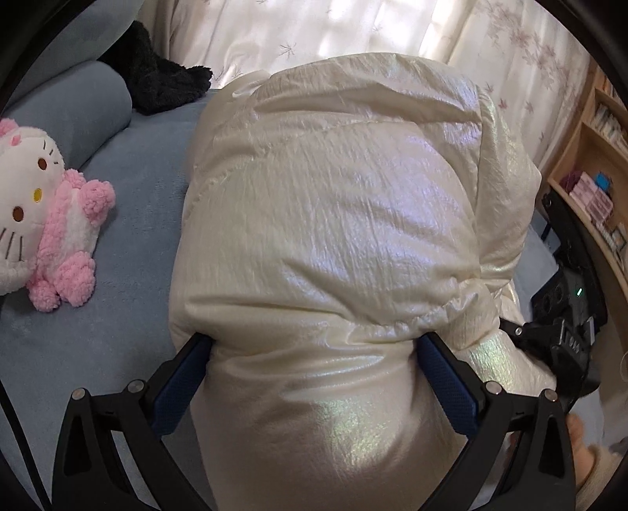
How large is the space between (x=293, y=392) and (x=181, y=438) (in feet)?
0.392

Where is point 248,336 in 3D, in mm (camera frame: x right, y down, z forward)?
(-23, 24, 83)

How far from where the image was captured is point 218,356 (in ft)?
0.299

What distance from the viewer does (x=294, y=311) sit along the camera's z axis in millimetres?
83

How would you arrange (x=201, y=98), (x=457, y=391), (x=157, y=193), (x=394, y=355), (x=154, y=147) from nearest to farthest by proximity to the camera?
(x=457, y=391) → (x=394, y=355) → (x=157, y=193) → (x=154, y=147) → (x=201, y=98)

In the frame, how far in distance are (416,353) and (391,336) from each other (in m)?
0.020

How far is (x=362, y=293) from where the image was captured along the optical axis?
0.085 meters

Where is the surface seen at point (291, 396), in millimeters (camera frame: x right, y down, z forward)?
(-8, 44, 77)

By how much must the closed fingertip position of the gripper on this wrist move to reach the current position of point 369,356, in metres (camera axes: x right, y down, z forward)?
(0.021, -0.002, -0.045)

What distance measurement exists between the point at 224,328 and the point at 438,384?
0.086 m

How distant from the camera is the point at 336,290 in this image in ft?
0.277

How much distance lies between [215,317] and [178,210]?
213mm

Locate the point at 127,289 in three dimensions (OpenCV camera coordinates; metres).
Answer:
(-0.167, 0.020, 0.172)

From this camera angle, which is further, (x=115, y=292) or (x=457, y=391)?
(x=115, y=292)

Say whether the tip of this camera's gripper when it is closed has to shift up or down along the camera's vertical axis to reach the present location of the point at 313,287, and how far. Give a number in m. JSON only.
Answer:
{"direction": "up", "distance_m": 0.028}

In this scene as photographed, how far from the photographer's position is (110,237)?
195 millimetres

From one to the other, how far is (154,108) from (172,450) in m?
0.665

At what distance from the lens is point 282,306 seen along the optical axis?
83 mm

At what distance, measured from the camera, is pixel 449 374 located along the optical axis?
7.4 centimetres

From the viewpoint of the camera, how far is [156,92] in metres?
0.429

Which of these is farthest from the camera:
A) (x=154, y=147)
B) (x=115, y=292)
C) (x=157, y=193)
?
(x=154, y=147)

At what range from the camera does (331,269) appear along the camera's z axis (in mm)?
83

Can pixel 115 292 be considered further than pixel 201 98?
No

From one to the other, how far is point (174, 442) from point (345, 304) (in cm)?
15.4

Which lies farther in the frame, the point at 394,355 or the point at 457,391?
the point at 394,355

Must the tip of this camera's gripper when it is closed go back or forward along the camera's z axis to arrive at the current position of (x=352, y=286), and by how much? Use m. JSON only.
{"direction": "back", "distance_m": 0.046}

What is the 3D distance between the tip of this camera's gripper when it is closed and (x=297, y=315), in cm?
5.2
